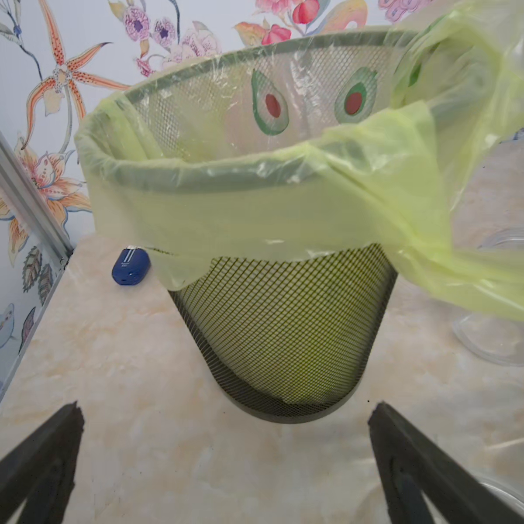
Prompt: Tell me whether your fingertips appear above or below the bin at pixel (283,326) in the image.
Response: below

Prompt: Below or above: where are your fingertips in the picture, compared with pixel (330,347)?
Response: below

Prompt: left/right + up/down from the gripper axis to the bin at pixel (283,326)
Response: right: 1.4in, down: 1.4in

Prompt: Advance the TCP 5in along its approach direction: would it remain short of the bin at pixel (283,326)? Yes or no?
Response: no

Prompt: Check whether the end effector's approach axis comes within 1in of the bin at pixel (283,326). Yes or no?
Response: no

